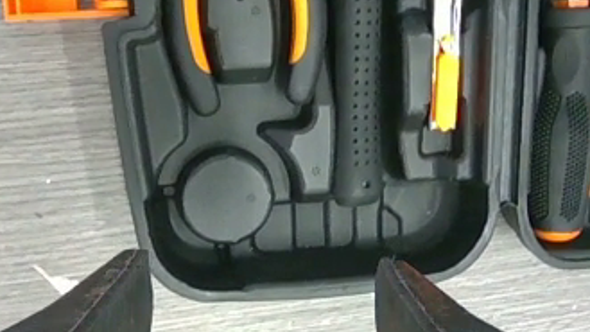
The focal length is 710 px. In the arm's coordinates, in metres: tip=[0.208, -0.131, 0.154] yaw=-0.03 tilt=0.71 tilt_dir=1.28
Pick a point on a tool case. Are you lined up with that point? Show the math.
Tool case: at (241, 219)
Going straight down, the gripper lands at: (194, 169)
Error right in the picture ≈ 0.019 m
Error up in the picture ≈ -0.020 m
Picture right, in the arm's axes = (cos(yaw), sin(yaw)) = (cos(-0.03), sin(-0.03)) = (1.000, -0.030)
Picture up, in the arm's axes = (-sin(yaw), cos(yaw)) = (0.030, 1.000)
Move = error right × picture right + error up × picture up = 0.019 × (1.000, -0.030) + (-0.020) × (0.030, 1.000) = (0.018, -0.021) m
Target = tip + move = (0.208, -0.131) + (0.018, -0.021) = (0.226, -0.152) m
Distance to move = √(0.018² + (-0.021)²) = 0.028 m
Lined up (within 0.02 m)? 0.028 ≥ 0.02, so no
